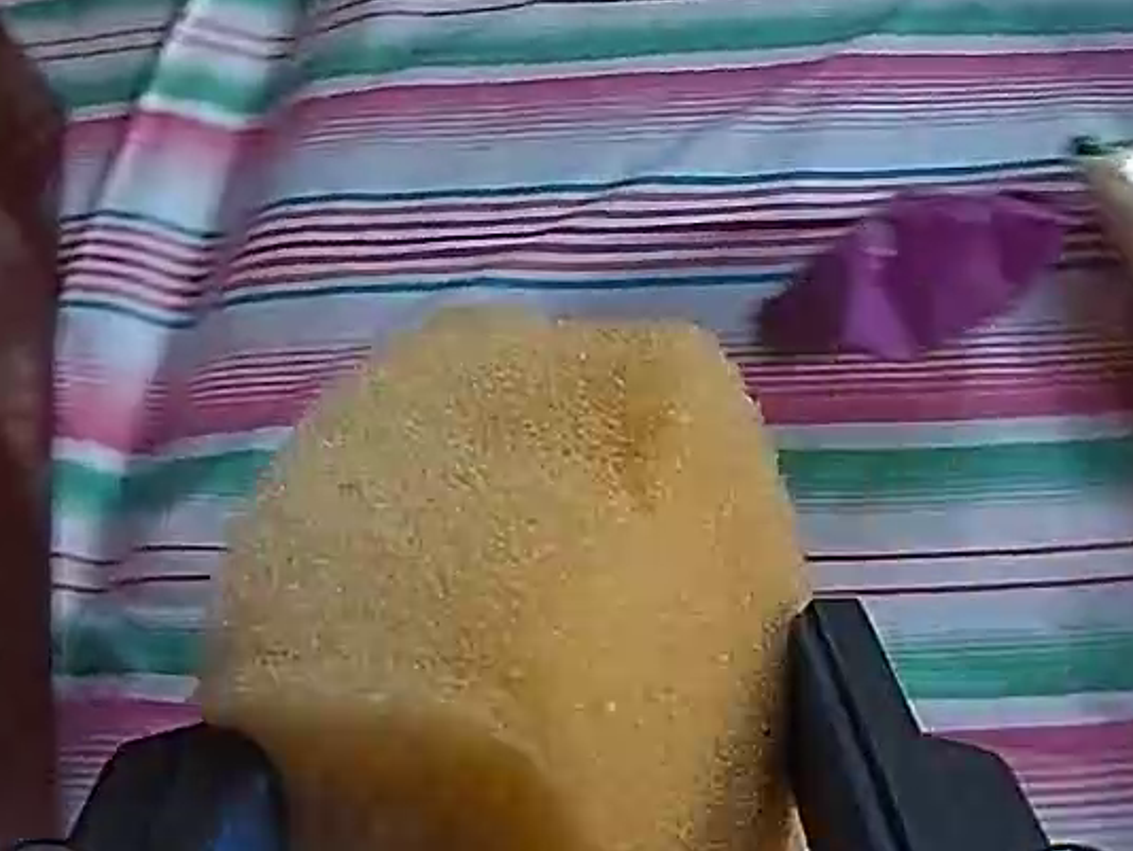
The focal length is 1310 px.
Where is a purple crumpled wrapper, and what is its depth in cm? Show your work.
Position in the image: (911, 279)
Endpoints: (913, 194), (913, 359)
Apparent size = 359 - 194 = 165 px
True size ≈ 3.4 cm
Distance = focal length · true size / apparent size = 1310 · 3.4 / 165 = 27.0 cm
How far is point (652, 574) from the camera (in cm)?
10.1
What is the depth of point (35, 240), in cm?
34.2
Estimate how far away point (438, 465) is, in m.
0.110
